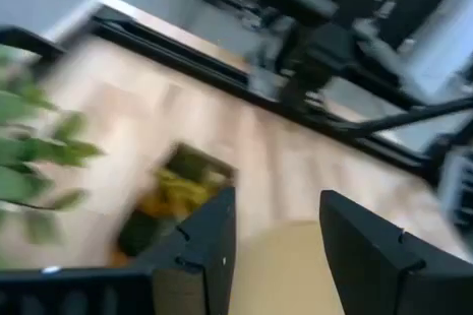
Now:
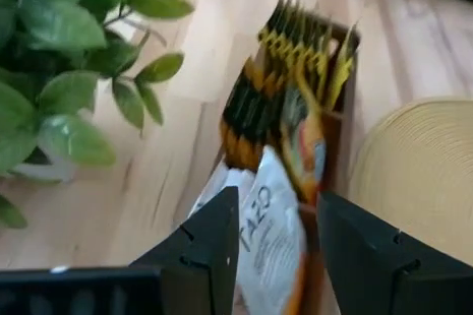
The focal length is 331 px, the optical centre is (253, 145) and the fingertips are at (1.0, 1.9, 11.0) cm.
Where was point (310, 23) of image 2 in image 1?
[201, 160]
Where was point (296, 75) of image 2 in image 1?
[182, 204]
